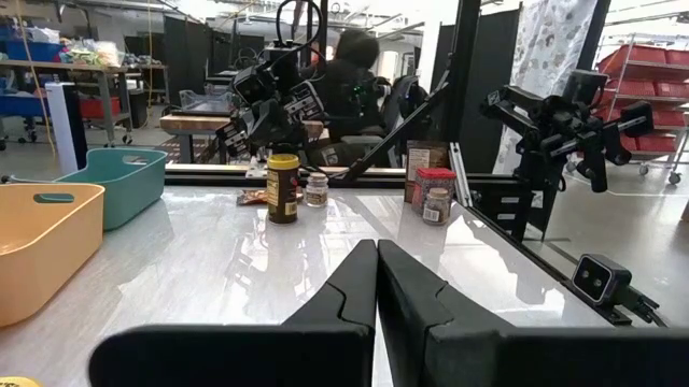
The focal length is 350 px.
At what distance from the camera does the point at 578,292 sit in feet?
1.367

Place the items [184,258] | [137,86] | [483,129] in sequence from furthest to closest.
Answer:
[137,86], [483,129], [184,258]

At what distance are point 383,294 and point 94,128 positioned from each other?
5611 mm

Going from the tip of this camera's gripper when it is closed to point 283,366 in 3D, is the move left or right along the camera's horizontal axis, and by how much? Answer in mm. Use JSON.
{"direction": "left", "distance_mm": 16}

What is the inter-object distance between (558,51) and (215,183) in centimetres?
267.3

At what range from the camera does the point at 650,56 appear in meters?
3.876

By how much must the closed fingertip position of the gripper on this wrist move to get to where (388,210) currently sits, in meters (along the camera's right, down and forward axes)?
(0.067, 0.007, 0.545)

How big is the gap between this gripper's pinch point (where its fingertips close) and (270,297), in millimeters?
306

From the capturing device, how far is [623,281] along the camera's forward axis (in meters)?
0.381

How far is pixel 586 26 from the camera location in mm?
2215

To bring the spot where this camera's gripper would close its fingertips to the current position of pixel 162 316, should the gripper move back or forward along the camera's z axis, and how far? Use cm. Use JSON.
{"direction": "forward", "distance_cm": 23.5}

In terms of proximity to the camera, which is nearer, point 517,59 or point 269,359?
point 269,359

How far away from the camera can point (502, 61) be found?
10.084ft

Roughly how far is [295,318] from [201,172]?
77.5 centimetres

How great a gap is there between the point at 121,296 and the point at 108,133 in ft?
16.158

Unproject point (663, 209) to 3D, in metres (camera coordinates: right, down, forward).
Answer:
(3.052, 0.122, 3.320)

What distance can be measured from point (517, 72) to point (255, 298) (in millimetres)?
3183

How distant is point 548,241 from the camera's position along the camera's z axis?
250.8 cm

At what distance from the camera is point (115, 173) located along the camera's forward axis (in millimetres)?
648

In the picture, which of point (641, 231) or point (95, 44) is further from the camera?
point (95, 44)

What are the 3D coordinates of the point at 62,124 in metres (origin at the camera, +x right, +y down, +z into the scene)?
(-1.985, -0.507, 2.411)

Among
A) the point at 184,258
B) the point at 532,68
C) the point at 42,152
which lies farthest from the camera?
the point at 42,152

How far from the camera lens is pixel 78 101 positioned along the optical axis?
8.225ft

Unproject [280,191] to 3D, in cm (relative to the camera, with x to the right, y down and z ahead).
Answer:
(-10.4, -0.7, 55.0)

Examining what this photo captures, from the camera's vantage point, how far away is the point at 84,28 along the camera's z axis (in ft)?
14.137

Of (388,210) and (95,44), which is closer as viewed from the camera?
(388,210)

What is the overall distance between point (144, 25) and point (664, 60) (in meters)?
6.251
